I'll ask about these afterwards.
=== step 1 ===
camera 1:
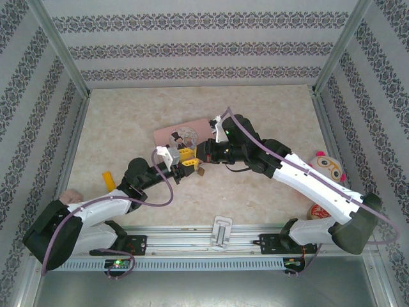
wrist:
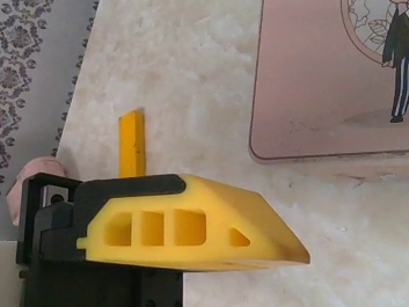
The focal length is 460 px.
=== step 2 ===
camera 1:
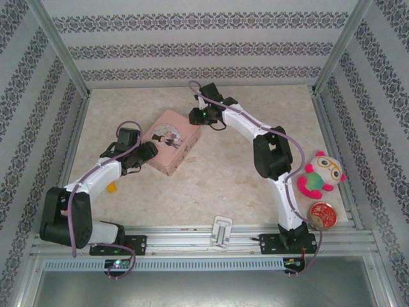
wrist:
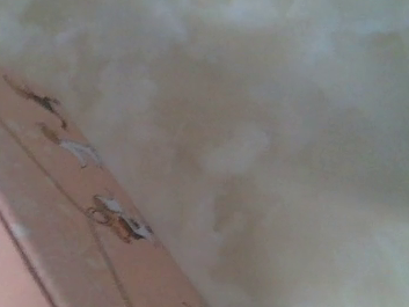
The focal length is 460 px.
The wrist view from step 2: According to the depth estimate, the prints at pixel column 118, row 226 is 151 mm from the camera.
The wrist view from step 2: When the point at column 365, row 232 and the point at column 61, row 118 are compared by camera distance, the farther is the point at column 61, row 118.
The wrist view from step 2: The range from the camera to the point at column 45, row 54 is 211 mm.
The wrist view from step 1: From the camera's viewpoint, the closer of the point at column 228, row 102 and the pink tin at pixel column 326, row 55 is the pink tin at pixel column 326, row 55.
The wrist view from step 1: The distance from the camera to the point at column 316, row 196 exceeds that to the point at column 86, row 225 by 233 mm.
